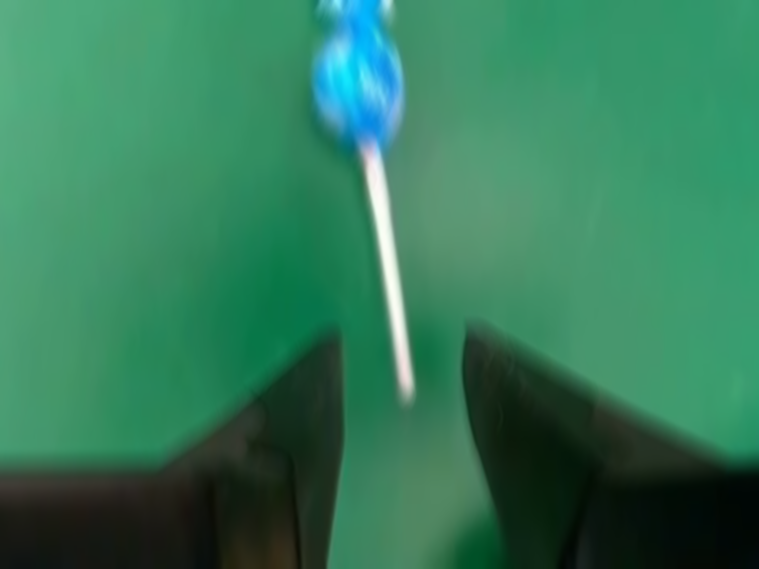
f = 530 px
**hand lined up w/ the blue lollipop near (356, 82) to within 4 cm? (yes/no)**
no

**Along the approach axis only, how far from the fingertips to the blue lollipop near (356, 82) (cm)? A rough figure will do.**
2 cm

